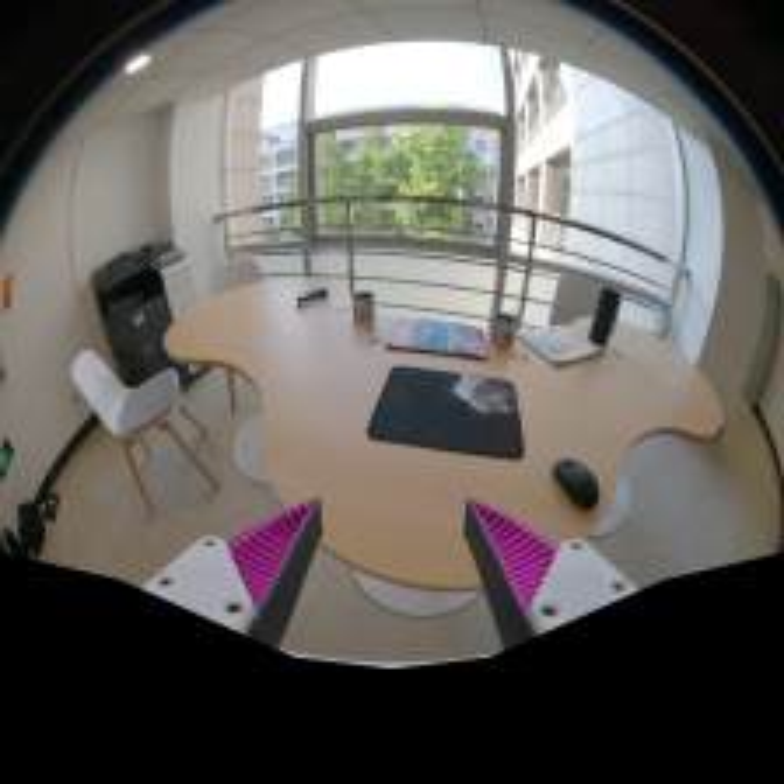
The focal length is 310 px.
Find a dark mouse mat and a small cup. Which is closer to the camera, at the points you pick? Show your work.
Dark mouse mat: at (446, 411), depth ~ 61.6 cm
Small cup: at (362, 309), depth ~ 93.7 cm
Depths: 61.6 < 93.7
Closer: dark mouse mat
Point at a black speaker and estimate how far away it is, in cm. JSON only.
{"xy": [603, 316], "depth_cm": 84.9}
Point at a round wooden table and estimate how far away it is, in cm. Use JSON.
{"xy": [316, 439], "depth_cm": 55.2}
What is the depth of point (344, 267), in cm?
229.2
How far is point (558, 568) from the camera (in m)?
0.08
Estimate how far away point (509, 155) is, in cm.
147.8
